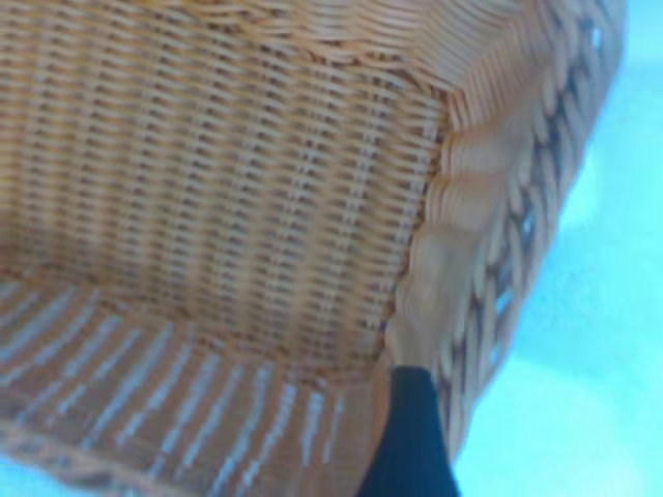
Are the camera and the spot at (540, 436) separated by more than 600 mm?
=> no
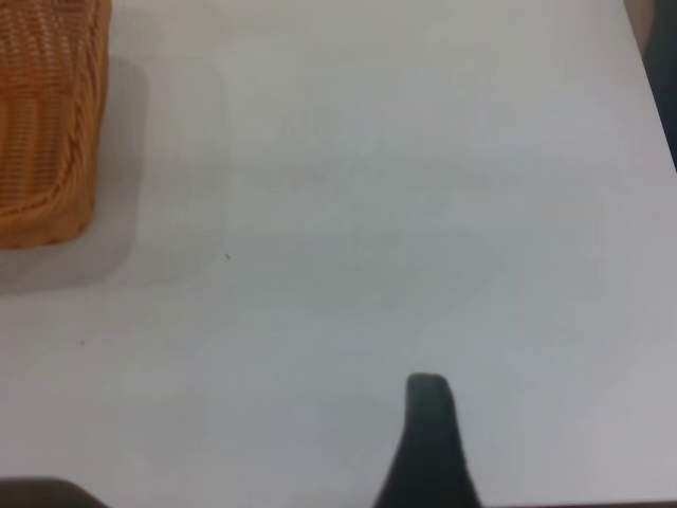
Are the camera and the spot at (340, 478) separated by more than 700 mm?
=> no
